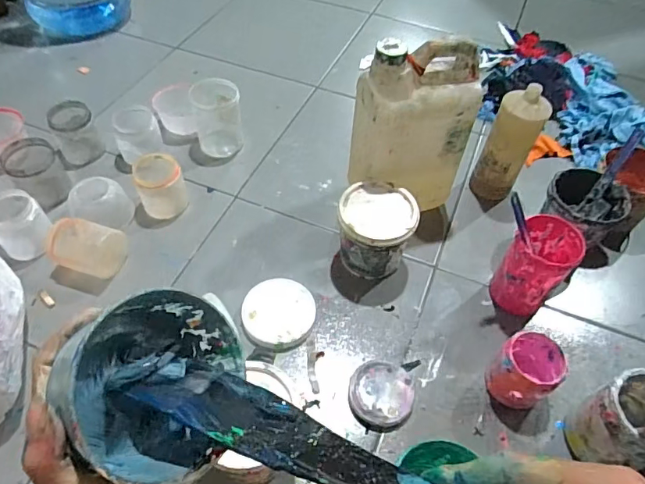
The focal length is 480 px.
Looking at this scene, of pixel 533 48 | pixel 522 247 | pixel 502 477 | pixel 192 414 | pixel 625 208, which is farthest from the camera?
pixel 533 48

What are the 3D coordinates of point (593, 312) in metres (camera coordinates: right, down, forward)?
(0.481, 0.125, 0.850)

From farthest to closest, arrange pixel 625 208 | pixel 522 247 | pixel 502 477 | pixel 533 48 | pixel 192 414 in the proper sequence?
pixel 533 48 → pixel 625 208 → pixel 522 247 → pixel 192 414 → pixel 502 477

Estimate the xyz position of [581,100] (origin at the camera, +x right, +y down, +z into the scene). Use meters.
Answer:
(0.584, -0.320, 1.081)

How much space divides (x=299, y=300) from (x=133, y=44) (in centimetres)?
89.7

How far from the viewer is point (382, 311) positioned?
31.27 inches

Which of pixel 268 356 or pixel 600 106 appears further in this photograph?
pixel 600 106

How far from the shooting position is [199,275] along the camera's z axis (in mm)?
828

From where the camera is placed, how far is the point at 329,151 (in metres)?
1.026

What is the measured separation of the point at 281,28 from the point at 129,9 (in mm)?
422

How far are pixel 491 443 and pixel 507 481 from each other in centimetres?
50.8

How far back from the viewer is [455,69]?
0.725m

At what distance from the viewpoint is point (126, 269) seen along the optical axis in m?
0.831

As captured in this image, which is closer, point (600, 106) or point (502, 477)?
point (502, 477)

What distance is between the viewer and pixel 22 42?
126.0 centimetres

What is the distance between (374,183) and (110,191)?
0.471m

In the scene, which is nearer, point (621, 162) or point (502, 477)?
point (502, 477)

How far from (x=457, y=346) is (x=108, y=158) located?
0.777 m

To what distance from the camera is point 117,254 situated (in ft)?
2.652

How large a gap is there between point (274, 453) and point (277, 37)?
124.8 centimetres

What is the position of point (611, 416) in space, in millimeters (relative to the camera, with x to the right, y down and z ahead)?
(345, 209, 574)

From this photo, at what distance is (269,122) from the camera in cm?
107.8

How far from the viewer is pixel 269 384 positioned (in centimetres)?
59.0
